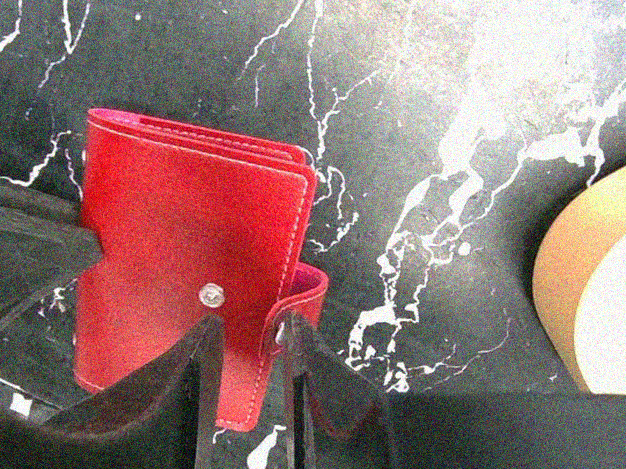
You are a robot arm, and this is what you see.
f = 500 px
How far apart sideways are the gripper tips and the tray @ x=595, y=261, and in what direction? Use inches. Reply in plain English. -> Roughly 3.7 inches right.
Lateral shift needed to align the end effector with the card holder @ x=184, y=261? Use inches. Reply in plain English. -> I'd say 0.9 inches left.
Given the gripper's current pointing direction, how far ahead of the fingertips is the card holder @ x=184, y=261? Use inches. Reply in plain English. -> Around 1.1 inches forward.
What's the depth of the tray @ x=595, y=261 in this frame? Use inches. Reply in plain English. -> 5.3 inches or so.
